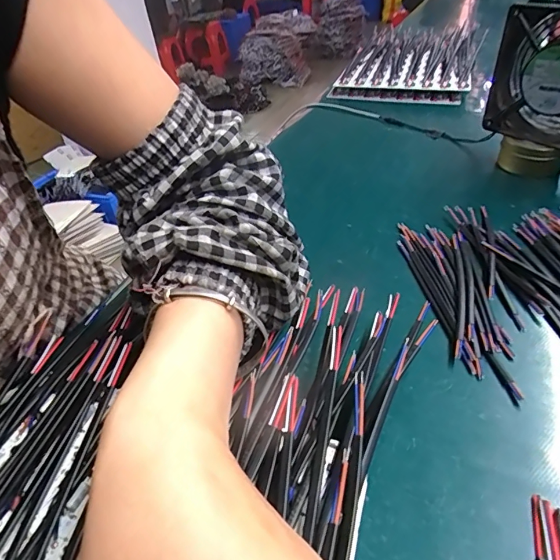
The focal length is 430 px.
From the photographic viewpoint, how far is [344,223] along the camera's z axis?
41.6cm

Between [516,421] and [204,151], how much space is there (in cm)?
23.6

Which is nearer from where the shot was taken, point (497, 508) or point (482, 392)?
point (497, 508)

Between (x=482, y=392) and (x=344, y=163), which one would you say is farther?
(x=344, y=163)

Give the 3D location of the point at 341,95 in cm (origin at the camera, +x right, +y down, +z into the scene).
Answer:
(9.9, -29.4, 68.8)

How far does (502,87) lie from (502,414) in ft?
1.289

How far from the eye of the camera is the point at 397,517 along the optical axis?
21.1cm

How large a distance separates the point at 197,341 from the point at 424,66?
2.308ft

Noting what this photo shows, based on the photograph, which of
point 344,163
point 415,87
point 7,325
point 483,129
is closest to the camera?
point 7,325

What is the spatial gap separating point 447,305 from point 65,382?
0.259 m

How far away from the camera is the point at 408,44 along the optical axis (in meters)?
0.775

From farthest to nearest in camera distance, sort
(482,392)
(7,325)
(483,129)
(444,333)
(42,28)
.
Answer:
(483,129), (444,333), (482,392), (7,325), (42,28)

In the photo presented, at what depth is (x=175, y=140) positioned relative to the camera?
0.256 m

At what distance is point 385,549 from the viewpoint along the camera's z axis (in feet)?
0.658

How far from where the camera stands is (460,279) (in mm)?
329

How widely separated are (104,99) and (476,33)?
2.721 ft

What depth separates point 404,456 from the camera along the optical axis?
0.769 feet

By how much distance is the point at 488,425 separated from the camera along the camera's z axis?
0.790 feet

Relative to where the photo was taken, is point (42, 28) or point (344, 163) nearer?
point (42, 28)

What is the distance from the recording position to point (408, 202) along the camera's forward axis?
434 millimetres

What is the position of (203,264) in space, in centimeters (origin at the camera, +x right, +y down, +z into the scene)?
(-4.0, -0.8, 22.3)

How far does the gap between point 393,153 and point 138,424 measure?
0.468 metres

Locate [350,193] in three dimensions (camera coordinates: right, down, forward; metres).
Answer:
(0.078, -0.096, 0.475)
